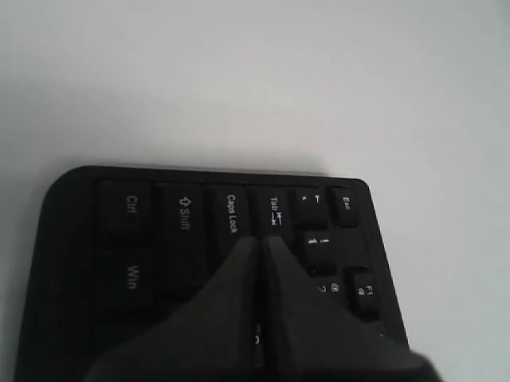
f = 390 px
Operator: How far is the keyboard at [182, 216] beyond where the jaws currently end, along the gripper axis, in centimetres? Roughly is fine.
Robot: 3 centimetres
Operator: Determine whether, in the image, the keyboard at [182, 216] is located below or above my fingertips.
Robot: above
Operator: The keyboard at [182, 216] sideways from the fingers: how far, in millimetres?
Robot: 27 millimetres left
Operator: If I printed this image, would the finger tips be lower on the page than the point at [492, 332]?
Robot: no
